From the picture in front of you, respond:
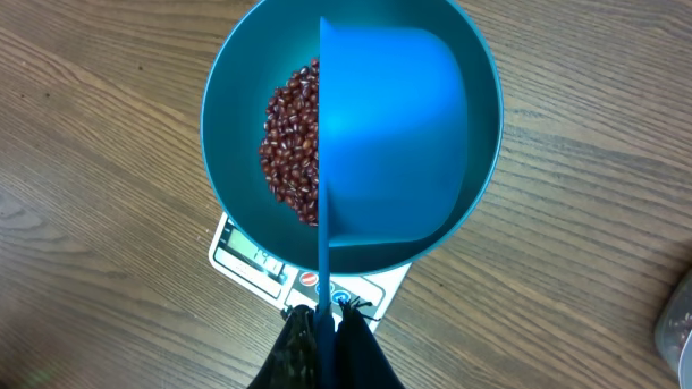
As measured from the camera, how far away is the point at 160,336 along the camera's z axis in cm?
34.5

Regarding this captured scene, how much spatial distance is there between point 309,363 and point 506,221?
0.811 ft

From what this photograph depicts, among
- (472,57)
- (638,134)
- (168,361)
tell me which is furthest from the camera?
(168,361)

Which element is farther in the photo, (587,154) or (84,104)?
(84,104)

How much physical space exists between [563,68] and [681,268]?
15.8cm

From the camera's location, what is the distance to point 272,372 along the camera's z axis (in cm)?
6.1

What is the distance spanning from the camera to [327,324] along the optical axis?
0.08 metres

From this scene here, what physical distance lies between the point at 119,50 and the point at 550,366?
46.2 centimetres

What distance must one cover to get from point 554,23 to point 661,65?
7.5 cm

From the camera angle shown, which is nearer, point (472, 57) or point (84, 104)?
point (472, 57)

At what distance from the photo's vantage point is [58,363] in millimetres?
373

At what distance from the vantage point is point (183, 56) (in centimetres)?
33.2

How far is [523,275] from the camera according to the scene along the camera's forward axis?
10.81 inches

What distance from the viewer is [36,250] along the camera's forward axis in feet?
1.23

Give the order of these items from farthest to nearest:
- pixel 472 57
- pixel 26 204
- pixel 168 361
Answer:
pixel 26 204
pixel 168 361
pixel 472 57

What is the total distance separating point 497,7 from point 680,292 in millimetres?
229

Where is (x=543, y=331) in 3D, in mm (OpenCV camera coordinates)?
(145, 101, 273)

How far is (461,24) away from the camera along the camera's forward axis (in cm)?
18.3

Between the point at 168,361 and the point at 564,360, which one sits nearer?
the point at 564,360

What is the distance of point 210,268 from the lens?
0.33 meters

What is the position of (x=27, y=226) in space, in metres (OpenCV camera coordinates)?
(-0.336, 0.034, 0.377)

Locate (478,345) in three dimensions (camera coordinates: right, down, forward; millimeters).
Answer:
(101, 115, 283)

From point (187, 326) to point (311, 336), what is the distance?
0.31 meters
